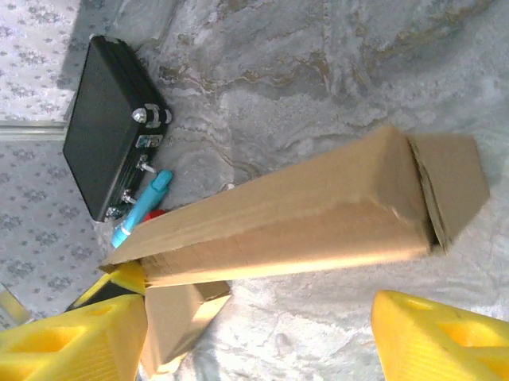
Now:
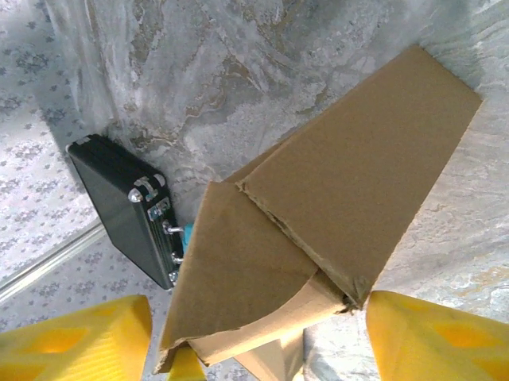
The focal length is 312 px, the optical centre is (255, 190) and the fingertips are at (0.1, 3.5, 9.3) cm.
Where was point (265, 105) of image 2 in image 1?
[324, 104]
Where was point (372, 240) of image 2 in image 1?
[460, 211]
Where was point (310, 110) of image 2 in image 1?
[360, 128]
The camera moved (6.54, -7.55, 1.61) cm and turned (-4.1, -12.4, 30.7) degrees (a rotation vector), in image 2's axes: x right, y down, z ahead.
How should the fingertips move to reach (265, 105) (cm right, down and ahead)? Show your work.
Match in image 1: (324, 104)
Lens distortion: small
Corrected for the turn = (324, 104) rotated by (4.1, 12.4, -30.7) degrees = (333, 31)
Shift in y = 31 - 105 = -74 px
Pixels from centre = 31 - 190 = -159 px
Depth = (focal length * move down - pixels from centre * move ahead) / shift = (312 * (-7.55) - (-159) * 1.61) / (-74) = (-2355.6 - (-255.99)) / (-74) = -2099.61 / (-74) = 28.4 cm
Right of the camera ≈ 0.9 cm
Down from the camera ≈ -7.9 cm
From the fingertips = (right, down, depth) - fingertips = (0.9, -7.9, 28.4) - (0.1, 3.5, 9.3) = (0.8, -11.4, 19.1) cm
Between the fingers? no
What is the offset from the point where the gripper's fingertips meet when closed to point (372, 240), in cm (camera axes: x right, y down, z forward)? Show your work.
Match in image 1: (460, 211)
Lens distortion: small
Corrected for the turn = (460, 211) rotated by (4.1, 12.4, -30.7) degrees = (545, 42)
Shift in y = 42 - 240 = -198 px
Pixels from centre = 42 - 190 = -148 px
Depth = (focal length * move down - pixels from centre * move ahead) / shift = (312 * (-7.55) - (-148) * 1.61) / (-198) = (-2355.6 - (-238.28)) / (-198) = -2117.32 / (-198) = 10.7 cm
Right of the camera = (x - centre x) * depth / focal length = (372 - 255) * 10.7 / 312 = 4.0 cm
Down from the camera = (y - centre y) * depth / focal length = (240 - 190) * 10.7 / 312 = 1.7 cm
From the fingertips = (right, down, depth) - fingertips = (4.0, 1.7, 10.7) - (0.1, 3.5, 9.3) = (3.9, -1.8, 1.4) cm
Between the fingers? no
